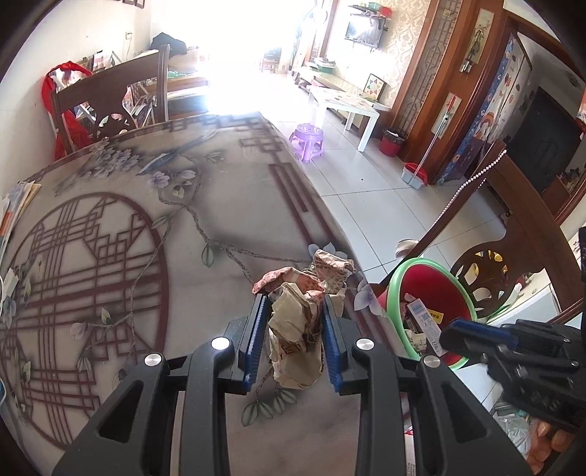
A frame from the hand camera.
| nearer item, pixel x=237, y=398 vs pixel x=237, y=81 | Pixel x=237, y=398. |
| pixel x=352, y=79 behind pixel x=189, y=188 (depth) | 206.7 cm. |
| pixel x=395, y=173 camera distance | 188.6 cm. |
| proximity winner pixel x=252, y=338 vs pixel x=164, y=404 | Pixel x=164, y=404. |
